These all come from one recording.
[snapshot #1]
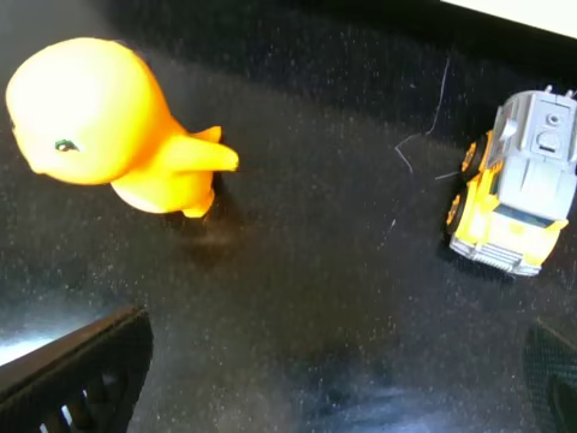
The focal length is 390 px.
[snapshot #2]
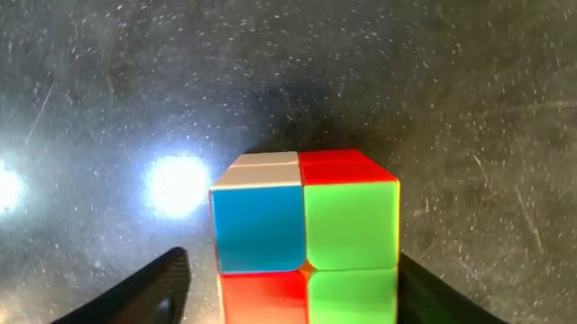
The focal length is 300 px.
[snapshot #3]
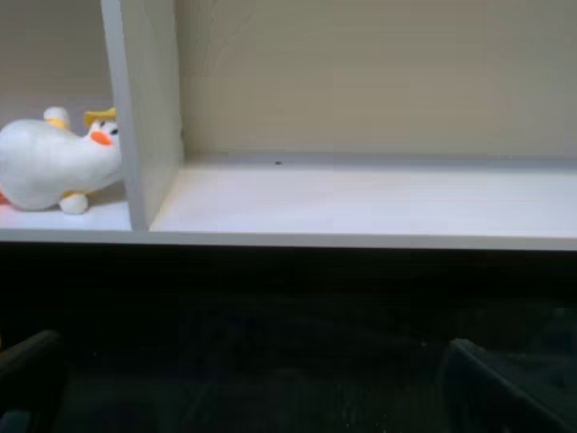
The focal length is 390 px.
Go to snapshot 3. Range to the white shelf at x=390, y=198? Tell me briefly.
Approximately 386 millimetres.
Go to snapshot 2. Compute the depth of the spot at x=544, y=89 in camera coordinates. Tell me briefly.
The spot at x=544, y=89 sits about 113 millimetres away.
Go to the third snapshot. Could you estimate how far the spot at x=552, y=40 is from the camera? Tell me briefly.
447 millimetres from the camera.
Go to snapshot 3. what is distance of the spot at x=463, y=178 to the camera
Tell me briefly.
Maybe 440 millimetres.
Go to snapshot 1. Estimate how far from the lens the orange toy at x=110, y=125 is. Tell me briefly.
Roughly 176 millimetres.
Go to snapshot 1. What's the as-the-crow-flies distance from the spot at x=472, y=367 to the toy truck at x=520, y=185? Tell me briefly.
approx 118 millimetres
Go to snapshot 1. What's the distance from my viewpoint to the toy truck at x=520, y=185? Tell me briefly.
Roughly 205 millimetres.
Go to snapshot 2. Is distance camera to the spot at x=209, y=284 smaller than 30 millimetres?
No.
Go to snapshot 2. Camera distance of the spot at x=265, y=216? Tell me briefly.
Its depth is about 76 millimetres.
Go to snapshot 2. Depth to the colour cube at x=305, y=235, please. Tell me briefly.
The colour cube at x=305, y=235 sits about 77 millimetres away.
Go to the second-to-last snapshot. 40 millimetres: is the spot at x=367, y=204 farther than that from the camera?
Yes.
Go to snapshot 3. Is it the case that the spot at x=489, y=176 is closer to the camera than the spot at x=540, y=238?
No.
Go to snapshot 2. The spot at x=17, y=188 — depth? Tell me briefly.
It's 129 millimetres away.
